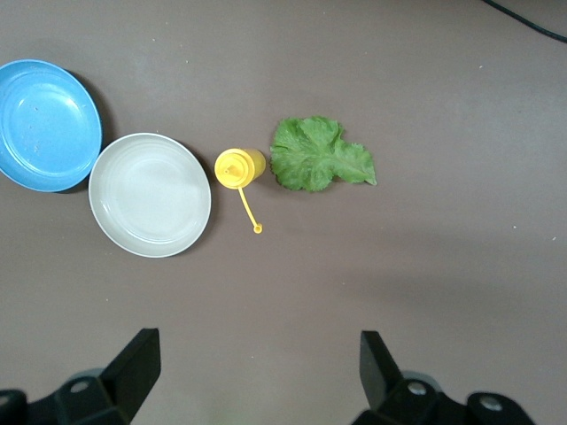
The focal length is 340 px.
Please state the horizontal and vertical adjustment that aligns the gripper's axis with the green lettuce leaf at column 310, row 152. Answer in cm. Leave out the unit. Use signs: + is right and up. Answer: (5.1, 11.0)
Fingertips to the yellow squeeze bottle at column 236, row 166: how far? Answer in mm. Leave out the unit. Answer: 254
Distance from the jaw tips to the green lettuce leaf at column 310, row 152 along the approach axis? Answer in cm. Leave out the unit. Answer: 36.5
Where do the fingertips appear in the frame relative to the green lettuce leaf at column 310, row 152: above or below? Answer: below
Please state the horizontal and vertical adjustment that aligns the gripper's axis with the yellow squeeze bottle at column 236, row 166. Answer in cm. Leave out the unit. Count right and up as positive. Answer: (-4.2, 8.7)
